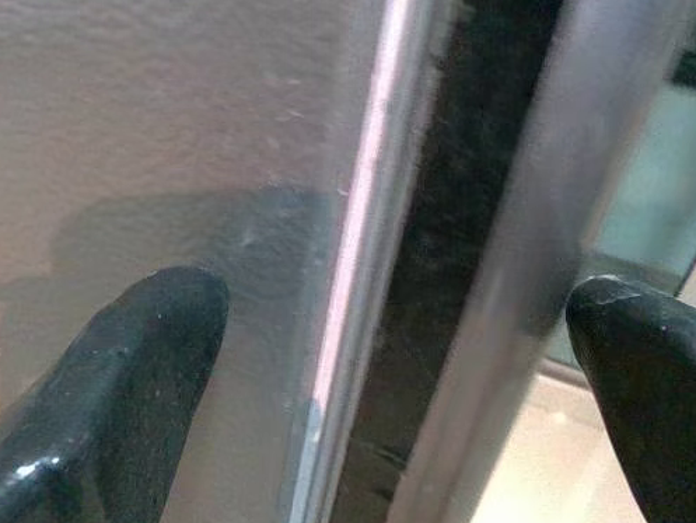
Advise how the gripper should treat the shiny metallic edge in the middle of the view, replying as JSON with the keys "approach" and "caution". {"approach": "move in slowly with the fingers open on either side of the edge", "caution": "close gently to avoid scratching the shiny surface"}
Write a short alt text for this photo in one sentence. Two dark gripper fingertips are held in front of a grey panel and slanted metallic edges with a dark gap between them.
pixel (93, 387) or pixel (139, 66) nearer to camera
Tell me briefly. pixel (93, 387)
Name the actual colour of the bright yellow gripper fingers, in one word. Black
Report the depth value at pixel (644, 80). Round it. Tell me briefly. That's 0.08 m.
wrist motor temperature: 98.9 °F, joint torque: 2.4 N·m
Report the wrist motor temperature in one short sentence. The wrist motor temperature is 98.9 °F.
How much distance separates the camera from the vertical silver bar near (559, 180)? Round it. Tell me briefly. The vertical silver bar near (559, 180) sits about 0.08 m away.
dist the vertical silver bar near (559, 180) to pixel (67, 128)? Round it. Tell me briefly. Approximately 0.08 m.
